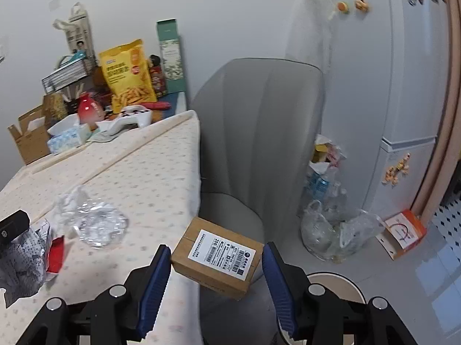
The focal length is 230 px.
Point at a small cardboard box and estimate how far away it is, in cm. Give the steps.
Location: (212, 255)
Edges: (179, 242), (253, 273)
Apparent size = sqrt((253 - 179)**2 + (273 - 242)**2) = 80 px
True size ~ 4.5 cm
Depth = focal length * true size / apparent size = 230 * 4.5 / 80 = 12.9 cm
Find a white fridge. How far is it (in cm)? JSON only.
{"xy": [387, 76], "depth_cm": 57.4}
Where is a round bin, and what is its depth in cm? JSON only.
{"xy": [348, 291], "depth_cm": 49.5}
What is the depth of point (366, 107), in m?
0.763
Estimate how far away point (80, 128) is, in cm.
61.8
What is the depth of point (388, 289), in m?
0.770
